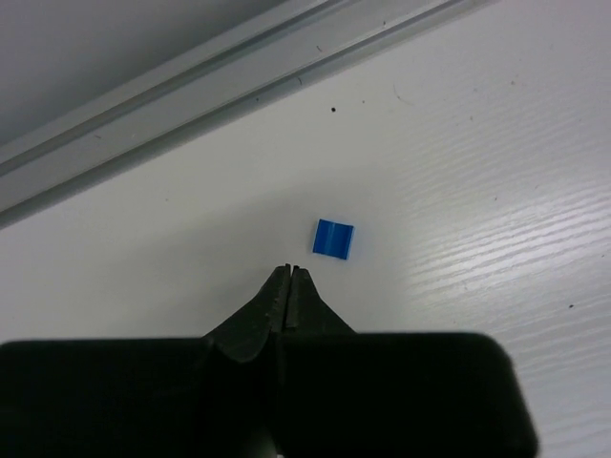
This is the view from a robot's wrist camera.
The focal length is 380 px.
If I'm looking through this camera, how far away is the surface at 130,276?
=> roughly 7.6 inches
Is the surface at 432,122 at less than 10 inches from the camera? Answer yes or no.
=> yes
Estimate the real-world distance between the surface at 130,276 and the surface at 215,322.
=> roughly 2.1 inches
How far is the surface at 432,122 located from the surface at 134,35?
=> roughly 6.6 inches
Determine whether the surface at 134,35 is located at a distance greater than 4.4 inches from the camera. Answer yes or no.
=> yes
